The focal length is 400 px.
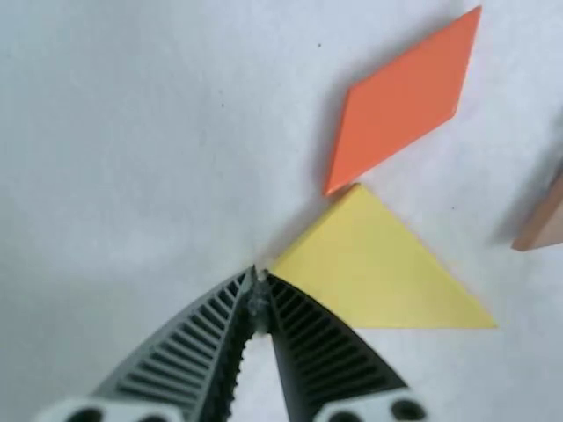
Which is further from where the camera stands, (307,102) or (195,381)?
(307,102)

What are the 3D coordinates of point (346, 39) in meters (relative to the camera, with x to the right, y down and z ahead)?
(0.021, -0.057, 0.131)

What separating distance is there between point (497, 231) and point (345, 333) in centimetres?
7.4

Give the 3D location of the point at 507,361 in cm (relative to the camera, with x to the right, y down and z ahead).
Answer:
(8.1, 5.3, 14.2)

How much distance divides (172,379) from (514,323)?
11.9cm

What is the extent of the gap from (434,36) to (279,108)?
5.3 centimetres

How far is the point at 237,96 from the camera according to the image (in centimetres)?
13.3

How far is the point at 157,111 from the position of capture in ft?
0.438

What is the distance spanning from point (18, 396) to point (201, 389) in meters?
0.104

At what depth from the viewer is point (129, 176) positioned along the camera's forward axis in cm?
13.6

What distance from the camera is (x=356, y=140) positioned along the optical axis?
0.125 metres

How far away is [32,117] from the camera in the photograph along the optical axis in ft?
0.439

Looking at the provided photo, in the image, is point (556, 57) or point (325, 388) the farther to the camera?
point (556, 57)

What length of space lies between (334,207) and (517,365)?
8.9 cm

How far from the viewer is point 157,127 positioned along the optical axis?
134mm

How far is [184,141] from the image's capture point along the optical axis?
13.5 cm

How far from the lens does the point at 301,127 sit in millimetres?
134

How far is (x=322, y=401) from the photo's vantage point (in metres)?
0.083

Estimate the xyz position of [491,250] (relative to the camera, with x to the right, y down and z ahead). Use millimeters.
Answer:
(73, 13, 138)

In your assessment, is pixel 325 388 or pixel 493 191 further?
pixel 493 191

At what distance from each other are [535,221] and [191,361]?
0.119m
